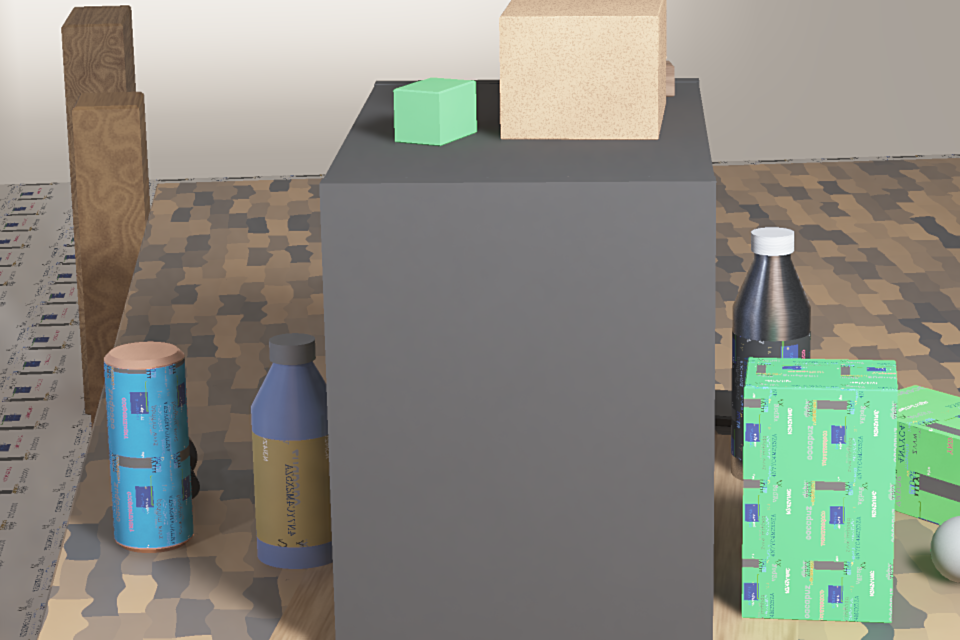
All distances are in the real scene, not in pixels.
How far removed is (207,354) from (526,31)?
2.300 feet

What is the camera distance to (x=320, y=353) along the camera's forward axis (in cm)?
213.2

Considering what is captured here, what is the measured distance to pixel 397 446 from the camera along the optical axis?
1.46 metres

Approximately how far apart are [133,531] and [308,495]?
5.06 inches

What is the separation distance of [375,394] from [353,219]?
0.10 meters

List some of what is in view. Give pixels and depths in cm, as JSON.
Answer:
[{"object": "can", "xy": [149, 446], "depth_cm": 165.0}, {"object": "block", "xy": [435, 111], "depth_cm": 151.5}]

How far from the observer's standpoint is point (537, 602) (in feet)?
4.86

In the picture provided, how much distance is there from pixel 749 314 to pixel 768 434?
0.26 metres

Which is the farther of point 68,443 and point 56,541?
point 68,443

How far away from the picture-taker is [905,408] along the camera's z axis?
173.4 cm

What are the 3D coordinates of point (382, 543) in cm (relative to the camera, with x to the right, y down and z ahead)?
(-5.7, 13.2, 147.7)

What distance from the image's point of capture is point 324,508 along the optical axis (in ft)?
5.37

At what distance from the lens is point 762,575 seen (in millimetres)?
1534

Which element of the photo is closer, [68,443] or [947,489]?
[947,489]

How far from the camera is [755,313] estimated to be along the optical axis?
175.5cm

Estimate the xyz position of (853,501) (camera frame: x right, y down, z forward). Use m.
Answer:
(0.226, 0.110, 1.514)

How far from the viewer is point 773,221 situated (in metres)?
2.58

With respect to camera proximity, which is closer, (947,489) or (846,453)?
(846,453)
